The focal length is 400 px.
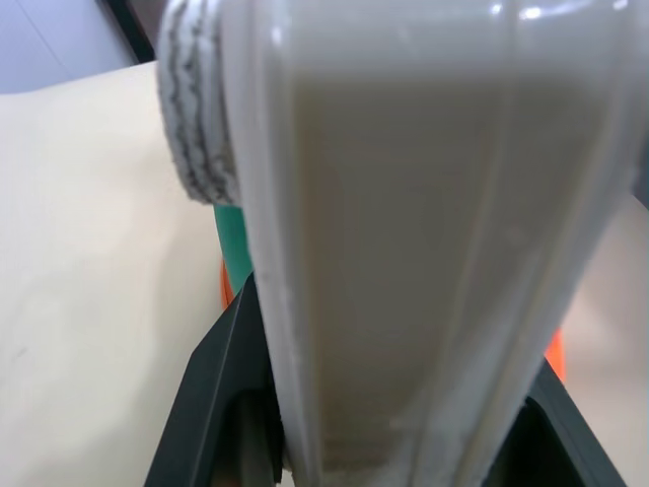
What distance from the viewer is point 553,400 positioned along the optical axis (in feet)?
0.201

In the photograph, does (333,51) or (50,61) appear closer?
(333,51)

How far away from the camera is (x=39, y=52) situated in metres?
0.663

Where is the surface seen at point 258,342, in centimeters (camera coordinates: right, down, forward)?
(-1.1, 1.6, 6.4)

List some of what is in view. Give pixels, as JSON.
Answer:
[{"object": "box", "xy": [426, 232]}]

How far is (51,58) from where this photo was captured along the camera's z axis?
68.6 centimetres

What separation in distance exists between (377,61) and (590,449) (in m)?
0.062

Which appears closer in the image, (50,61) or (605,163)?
(605,163)

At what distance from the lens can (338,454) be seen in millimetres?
62

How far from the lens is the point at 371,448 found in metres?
0.062

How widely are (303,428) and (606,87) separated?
61 millimetres

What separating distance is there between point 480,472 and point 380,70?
0.061 meters

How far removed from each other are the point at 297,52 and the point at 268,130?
10mm

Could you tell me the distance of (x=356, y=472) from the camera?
0.209 feet

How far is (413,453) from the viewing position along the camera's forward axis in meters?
0.061

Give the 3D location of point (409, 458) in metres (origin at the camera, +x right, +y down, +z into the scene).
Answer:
(0.013, 0.033, 0.062)

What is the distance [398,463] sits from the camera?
0.062 meters
